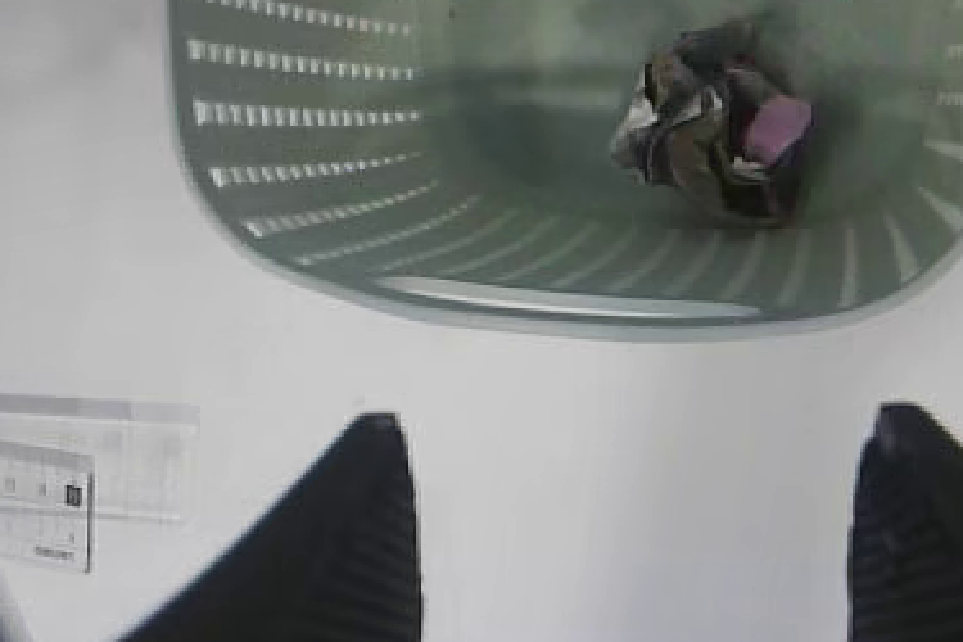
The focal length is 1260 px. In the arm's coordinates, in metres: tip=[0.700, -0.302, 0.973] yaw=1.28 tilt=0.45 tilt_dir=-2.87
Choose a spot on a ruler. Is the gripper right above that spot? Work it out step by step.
Ruler: pixel (19, 499)
Spot straight below the gripper: (750, 304)
Error right in the picture ≈ -0.207 m
Error up in the picture ≈ -0.070 m
Picture right, in the arm's axes = (cos(yaw), sin(yaw)) = (cos(1.28), sin(1.28)) = (0.287, 0.958)
Picture up, in the arm's axes = (-sin(yaw), cos(yaw)) = (-0.958, 0.287)
Move = error right * picture right + error up * picture up = -0.207 * (0.287, 0.958) + (-0.070) * (-0.958, 0.287) = (0.008, -0.218) m
Goal = tip + move = (0.700, -0.302) + (0.008, -0.218) = (0.708, -0.520) m
Length of the move = sqrt(0.008^2 + (-0.218)^2) = 0.218 m
Lined up (within 0.02 m)? 0.218 >= 0.02, so no
